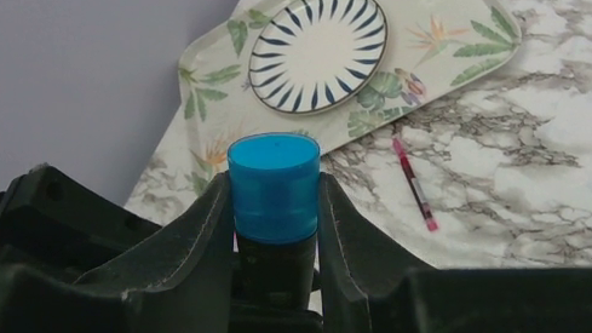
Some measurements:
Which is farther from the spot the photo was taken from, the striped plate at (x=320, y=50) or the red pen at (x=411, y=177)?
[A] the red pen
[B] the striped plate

[B] the striped plate

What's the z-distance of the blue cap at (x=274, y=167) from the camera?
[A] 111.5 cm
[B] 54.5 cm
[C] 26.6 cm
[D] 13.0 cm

[D] 13.0 cm

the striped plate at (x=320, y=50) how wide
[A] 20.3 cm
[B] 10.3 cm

[A] 20.3 cm

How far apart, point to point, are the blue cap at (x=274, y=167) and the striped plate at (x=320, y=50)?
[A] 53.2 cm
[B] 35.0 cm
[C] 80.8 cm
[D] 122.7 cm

[A] 53.2 cm

